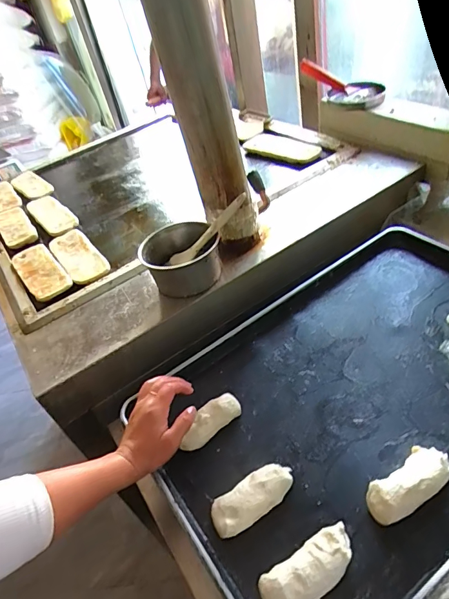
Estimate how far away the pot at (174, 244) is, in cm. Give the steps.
Opposite edges: (138, 258), (220, 258)
Physical size ≈ 14.2 cm
Apparent size = 220 - 138 = 82 px
Focal length ≈ 420 px
Distance from the camera = focal length * physical size / apparent size = 420 * 14.2 / 82 = 72.7 cm
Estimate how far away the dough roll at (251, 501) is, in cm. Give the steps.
Opposite edges: (214, 526), (291, 470)
Physical size ≈ 11.1 cm
Apparent size = sqrt((291 - 214)^2 + (526 - 470)^2) = 95 px
Distance from the camera = focal length * physical size / apparent size = 420 * 11.1 / 95 = 49.1 cm
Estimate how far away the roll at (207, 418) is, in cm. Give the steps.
Opposite edges: (179, 447), (237, 399)
Physical size ≈ 10.1 cm
Apparent size = sqrt((237 - 179)^2 + (447 - 399)^2) = 75 px
Distance from the camera = focal length * physical size / apparent size = 420 * 10.1 / 75 = 56.6 cm
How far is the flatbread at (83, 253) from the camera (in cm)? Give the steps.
Opposite edges: (62, 234), (97, 280)
Physical size ≈ 11.5 cm
Apparent size = sqrt((97 - 62)^2 + (280 - 234)^2) = 58 px
Distance from the camera = focal length * physical size / apparent size = 420 * 11.5 / 58 = 83.3 cm
